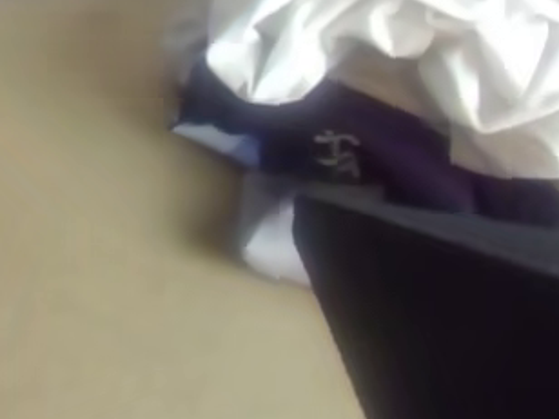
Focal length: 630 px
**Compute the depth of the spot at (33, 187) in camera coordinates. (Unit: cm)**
Roughly 36.5 centimetres.

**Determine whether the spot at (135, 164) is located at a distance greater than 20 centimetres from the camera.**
yep

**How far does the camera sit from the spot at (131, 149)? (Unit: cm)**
Approximately 40.3 centimetres.

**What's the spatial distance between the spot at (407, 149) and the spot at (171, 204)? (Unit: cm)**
15.1 centimetres or so.

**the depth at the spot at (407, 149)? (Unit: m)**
Roughly 0.296 metres from the viewpoint.

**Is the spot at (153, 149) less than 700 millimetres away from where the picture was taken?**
yep

